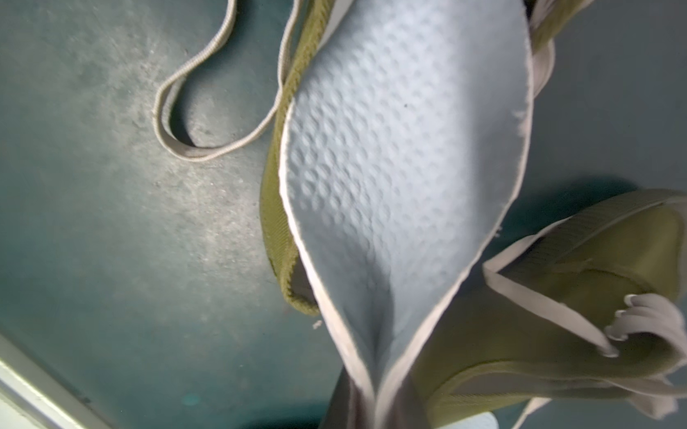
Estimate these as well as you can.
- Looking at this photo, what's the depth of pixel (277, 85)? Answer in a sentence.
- The depth of pixel (277, 85) is 15.7 cm.
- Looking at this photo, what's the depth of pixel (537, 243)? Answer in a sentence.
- The depth of pixel (537, 243) is 19.0 cm.
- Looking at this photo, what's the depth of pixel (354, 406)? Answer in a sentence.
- The depth of pixel (354, 406) is 7.7 cm.
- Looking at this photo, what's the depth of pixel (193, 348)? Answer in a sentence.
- The depth of pixel (193, 348) is 20.1 cm.
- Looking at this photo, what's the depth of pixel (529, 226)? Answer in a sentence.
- The depth of pixel (529, 226) is 19.7 cm.
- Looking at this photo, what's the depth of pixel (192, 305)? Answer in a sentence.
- The depth of pixel (192, 305) is 19.1 cm.
